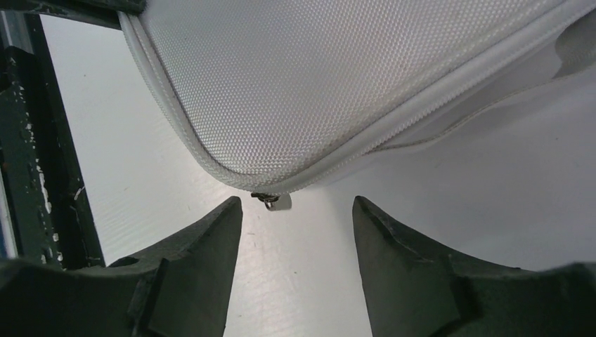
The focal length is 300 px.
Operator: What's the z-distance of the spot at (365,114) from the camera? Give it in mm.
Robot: 113 mm
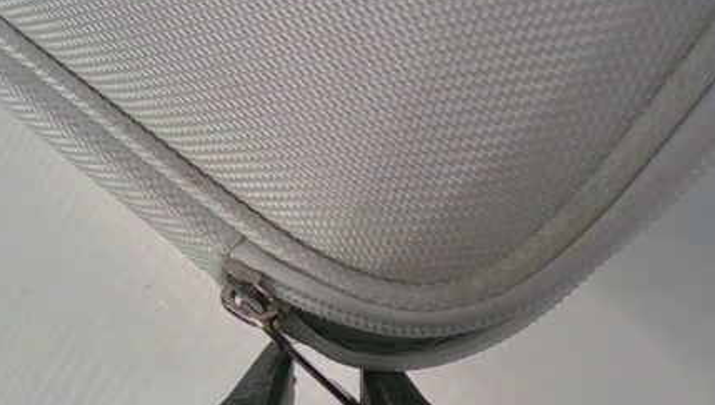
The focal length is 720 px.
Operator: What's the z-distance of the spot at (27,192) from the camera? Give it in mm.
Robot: 251 mm
